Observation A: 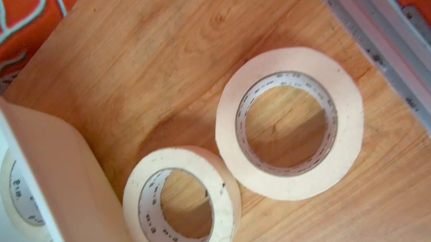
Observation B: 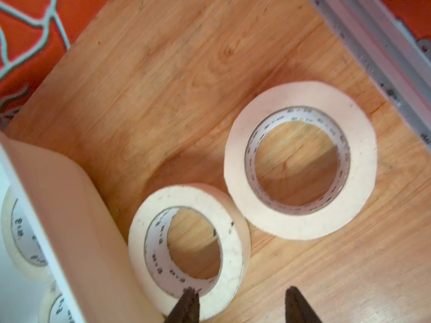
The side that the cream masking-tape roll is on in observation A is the right.
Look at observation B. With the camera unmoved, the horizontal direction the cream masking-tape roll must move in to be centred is left.
